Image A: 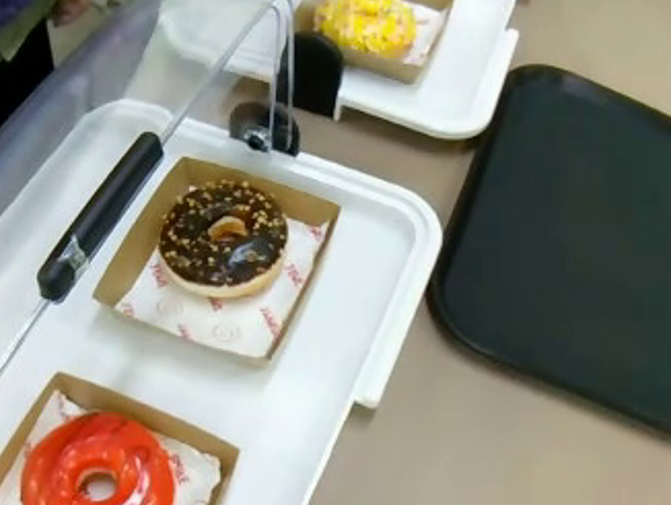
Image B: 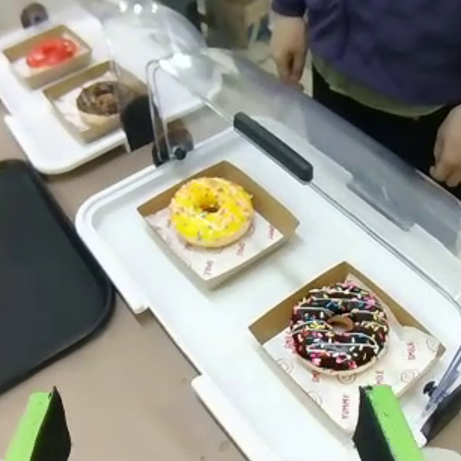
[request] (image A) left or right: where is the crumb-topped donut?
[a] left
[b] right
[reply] a
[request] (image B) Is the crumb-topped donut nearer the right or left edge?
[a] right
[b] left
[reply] a
